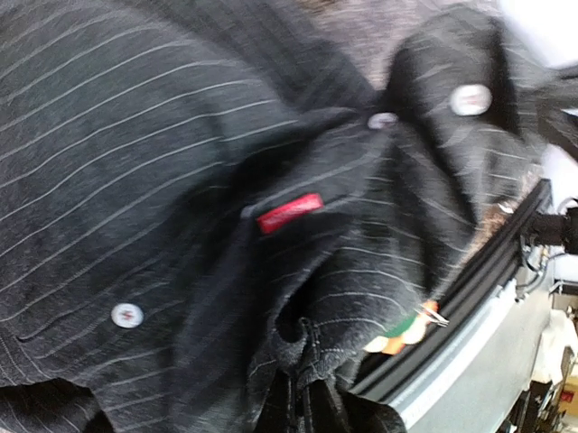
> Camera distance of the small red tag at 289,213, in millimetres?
Its depth is about 125 mm.
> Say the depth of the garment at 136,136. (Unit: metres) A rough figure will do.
Around 0.11 m.
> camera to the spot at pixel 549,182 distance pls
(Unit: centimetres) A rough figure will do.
55 cm.
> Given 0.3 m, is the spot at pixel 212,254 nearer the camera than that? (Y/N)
Y
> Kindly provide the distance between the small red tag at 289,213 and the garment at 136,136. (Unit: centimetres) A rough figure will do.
Around 7 cm, point to point.
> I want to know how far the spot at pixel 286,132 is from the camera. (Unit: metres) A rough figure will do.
0.14 m from the camera.
